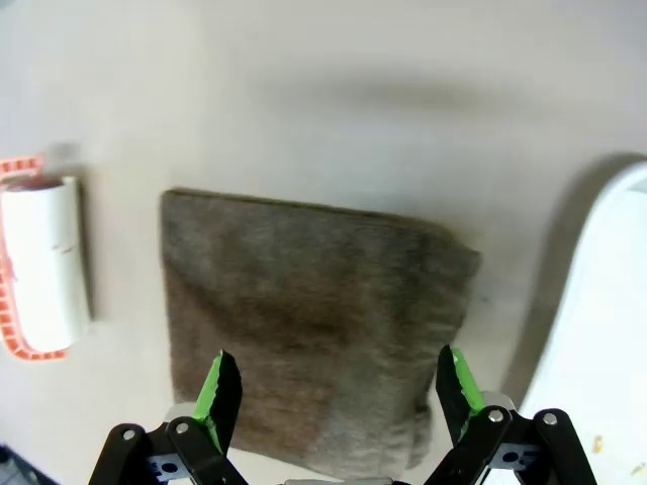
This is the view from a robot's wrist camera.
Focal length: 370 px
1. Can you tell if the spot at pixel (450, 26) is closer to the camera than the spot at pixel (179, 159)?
yep
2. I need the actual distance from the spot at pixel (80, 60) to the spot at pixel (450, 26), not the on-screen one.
226 millimetres
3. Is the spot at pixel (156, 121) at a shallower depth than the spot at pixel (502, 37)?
nope
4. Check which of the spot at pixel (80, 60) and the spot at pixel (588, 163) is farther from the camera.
the spot at pixel (80, 60)
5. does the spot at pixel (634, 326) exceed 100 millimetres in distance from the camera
yep
